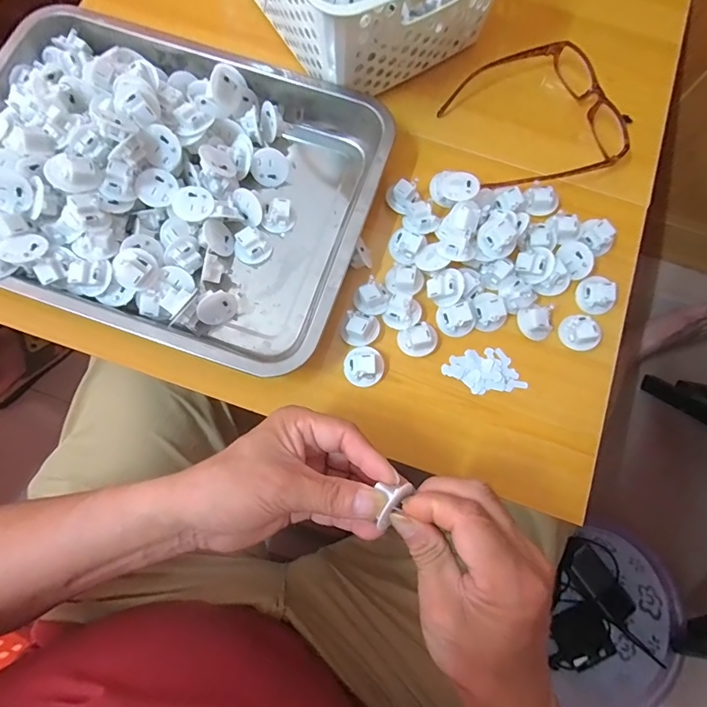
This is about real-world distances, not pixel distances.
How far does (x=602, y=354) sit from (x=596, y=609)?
0.610 metres

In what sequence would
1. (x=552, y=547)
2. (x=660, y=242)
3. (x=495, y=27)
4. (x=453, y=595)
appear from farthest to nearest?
(x=660, y=242) → (x=552, y=547) → (x=495, y=27) → (x=453, y=595)

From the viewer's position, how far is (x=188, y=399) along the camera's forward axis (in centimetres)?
42.2

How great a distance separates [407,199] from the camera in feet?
1.279

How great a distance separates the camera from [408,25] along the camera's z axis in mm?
360

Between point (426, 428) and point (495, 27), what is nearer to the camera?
point (426, 428)

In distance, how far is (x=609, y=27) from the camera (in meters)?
0.464

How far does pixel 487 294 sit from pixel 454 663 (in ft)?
0.873

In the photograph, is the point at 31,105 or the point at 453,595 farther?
the point at 31,105

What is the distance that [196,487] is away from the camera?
262mm

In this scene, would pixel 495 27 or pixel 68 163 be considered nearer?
pixel 68 163

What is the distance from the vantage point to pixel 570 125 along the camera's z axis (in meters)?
0.431

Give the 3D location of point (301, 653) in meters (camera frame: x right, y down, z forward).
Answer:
(-0.040, 0.230, 0.336)

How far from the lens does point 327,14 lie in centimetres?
31.9

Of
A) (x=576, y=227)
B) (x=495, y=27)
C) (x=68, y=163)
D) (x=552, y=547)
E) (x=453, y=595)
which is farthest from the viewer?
(x=552, y=547)

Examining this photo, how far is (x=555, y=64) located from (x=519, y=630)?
49.3 centimetres

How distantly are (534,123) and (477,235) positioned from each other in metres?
0.161

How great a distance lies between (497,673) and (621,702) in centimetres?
72.5

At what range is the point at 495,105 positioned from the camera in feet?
1.428

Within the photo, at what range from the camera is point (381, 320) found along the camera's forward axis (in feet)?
1.224

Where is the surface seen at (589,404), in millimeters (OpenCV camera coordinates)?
(196, 42, 365)

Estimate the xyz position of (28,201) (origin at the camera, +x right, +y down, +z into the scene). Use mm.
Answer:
(-255, -119, 345)

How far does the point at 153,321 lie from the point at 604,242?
1.273 feet
